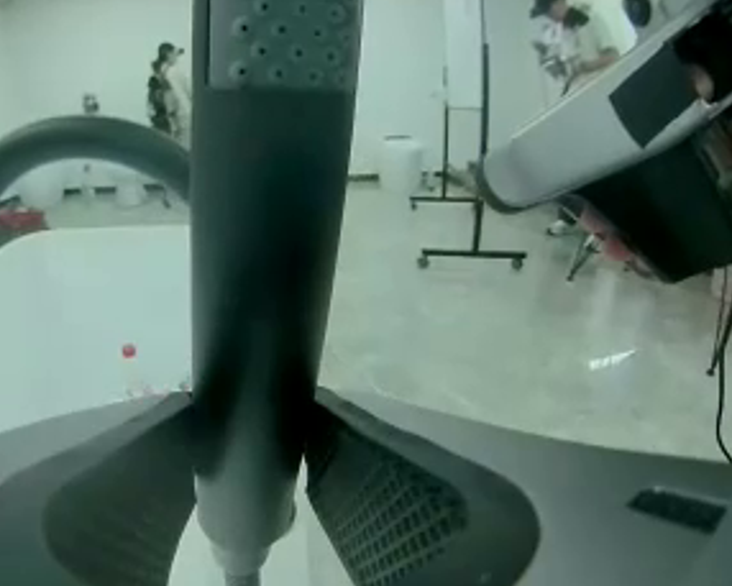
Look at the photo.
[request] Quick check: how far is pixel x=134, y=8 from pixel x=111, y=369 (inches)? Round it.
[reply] 161 in
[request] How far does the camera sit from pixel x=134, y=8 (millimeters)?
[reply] 2822 mm
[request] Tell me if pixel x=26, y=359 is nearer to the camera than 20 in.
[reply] no
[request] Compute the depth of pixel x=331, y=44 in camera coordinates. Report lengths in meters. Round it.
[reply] 0.06 m
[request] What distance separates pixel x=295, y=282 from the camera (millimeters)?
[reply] 77 mm
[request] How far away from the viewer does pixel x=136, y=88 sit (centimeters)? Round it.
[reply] 325 cm
